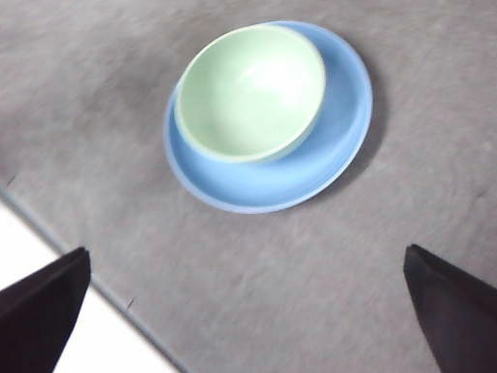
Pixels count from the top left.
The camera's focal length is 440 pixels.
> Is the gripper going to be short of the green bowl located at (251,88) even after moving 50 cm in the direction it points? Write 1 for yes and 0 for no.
0
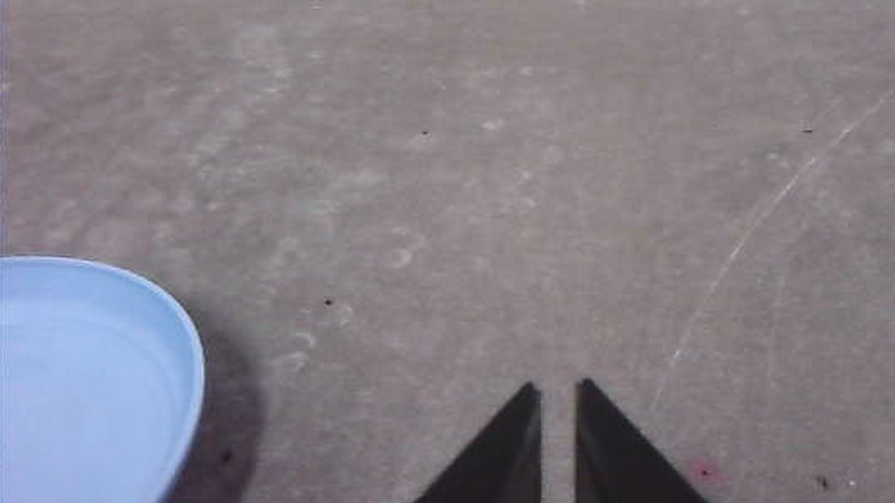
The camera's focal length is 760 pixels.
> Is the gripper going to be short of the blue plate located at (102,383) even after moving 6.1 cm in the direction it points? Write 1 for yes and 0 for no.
1
